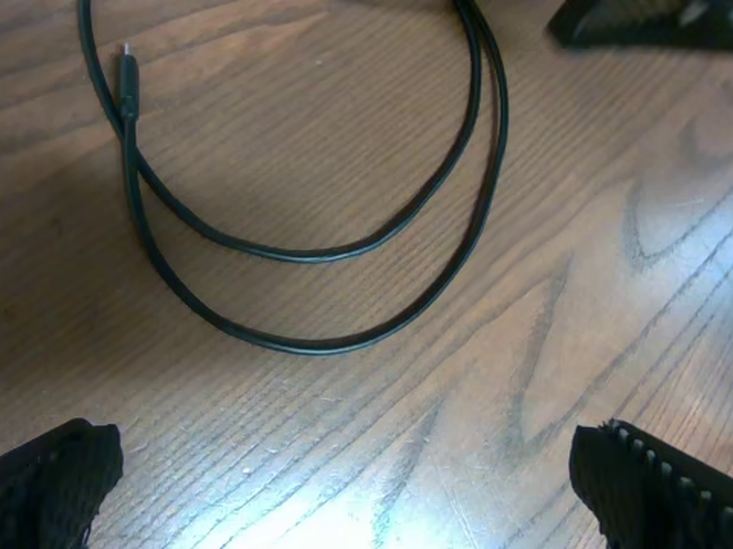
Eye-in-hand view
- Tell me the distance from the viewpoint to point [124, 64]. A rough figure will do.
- 8 inches.
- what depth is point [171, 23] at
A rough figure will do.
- Around 9 inches.
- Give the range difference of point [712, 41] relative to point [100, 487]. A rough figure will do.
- Just about 4 inches.
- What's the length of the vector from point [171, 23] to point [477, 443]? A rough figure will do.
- Looks like 9 inches.
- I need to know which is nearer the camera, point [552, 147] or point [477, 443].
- point [477, 443]
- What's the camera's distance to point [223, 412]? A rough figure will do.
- I'd say 8 inches.
